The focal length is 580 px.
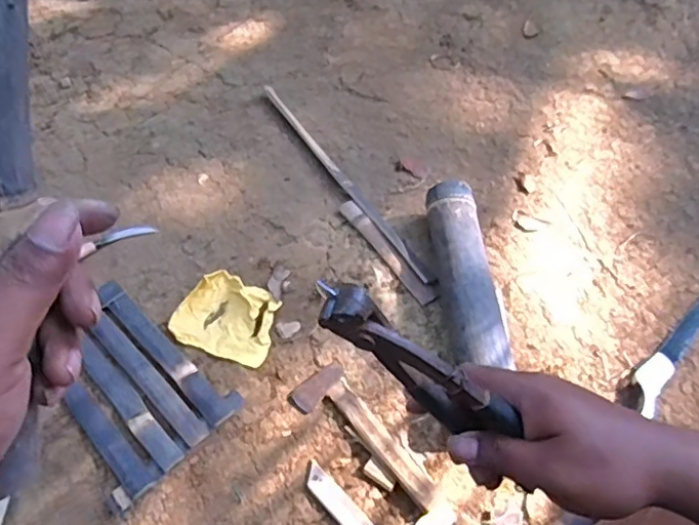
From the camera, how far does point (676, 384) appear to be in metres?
0.95

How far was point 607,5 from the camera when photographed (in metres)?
1.74

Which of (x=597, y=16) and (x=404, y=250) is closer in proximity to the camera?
(x=404, y=250)

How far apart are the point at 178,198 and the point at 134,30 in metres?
0.74

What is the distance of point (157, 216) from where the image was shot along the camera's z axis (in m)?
1.16

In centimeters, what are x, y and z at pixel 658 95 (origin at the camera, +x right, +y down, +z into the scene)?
(78.4, -42.3, 146.0)

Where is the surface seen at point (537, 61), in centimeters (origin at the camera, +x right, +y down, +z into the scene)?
(50.9, -54.5, 155.8)

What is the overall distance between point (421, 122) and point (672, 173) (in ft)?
1.88

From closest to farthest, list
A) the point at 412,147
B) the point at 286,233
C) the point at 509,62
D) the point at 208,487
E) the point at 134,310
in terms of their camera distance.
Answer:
the point at 208,487, the point at 134,310, the point at 286,233, the point at 412,147, the point at 509,62

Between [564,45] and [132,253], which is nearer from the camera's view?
[132,253]

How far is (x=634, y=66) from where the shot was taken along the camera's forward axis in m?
1.53

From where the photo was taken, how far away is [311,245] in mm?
1108

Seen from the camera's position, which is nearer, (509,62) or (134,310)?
(134,310)

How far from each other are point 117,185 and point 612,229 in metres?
1.03

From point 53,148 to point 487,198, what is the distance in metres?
0.96

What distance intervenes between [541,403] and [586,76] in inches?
54.71

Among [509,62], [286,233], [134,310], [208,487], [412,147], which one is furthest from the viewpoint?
[509,62]

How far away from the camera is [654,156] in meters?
1.32

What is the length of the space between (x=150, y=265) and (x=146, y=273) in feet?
0.07

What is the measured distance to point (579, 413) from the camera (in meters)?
0.32

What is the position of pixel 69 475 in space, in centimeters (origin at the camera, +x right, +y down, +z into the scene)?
(-41.1, 31.2, 84.4)

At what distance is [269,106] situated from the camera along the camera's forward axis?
1.39 metres

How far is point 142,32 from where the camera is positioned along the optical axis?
163.0cm
